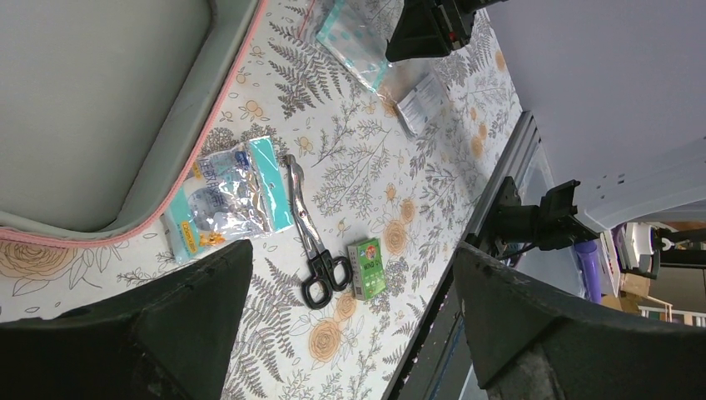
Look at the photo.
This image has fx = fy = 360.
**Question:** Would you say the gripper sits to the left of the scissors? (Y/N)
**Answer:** N

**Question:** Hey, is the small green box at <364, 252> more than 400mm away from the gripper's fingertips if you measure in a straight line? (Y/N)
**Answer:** N

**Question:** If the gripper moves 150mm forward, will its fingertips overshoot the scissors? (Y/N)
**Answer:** Y

